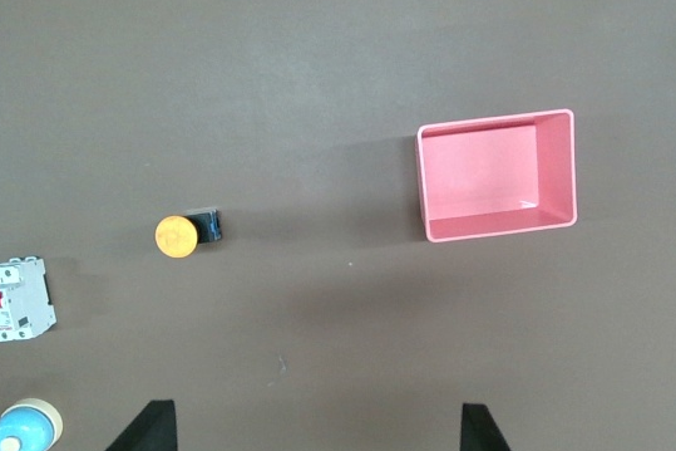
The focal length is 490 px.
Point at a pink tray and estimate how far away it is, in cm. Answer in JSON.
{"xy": [496, 175], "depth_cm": 51.8}
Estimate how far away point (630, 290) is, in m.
0.549
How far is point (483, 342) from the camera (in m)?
0.555
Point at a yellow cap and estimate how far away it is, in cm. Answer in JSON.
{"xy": [174, 234], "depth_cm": 44.4}
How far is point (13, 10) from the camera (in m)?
0.472
